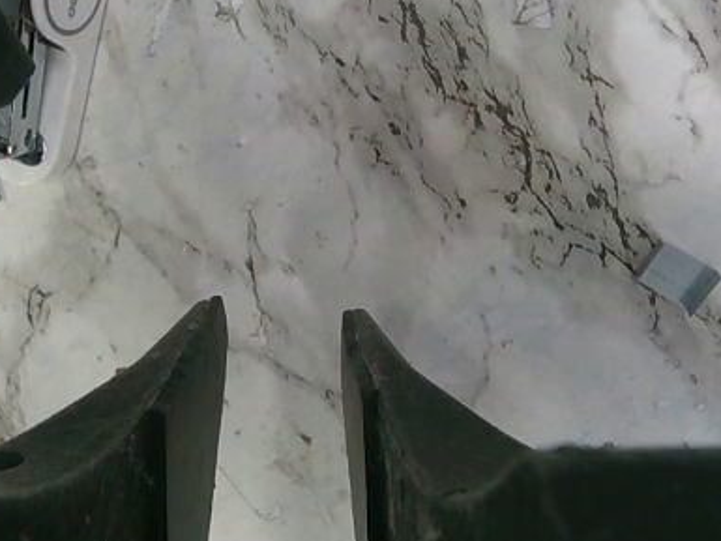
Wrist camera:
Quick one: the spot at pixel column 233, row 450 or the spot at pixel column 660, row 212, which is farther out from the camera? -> spot at pixel column 233, row 450
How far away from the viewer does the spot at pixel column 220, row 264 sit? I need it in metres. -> 0.184
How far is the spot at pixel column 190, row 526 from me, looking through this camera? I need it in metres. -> 0.115
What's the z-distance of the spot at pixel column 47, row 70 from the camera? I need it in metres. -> 0.173
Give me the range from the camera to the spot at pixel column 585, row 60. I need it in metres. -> 0.150
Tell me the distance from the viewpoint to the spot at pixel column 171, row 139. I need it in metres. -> 0.179
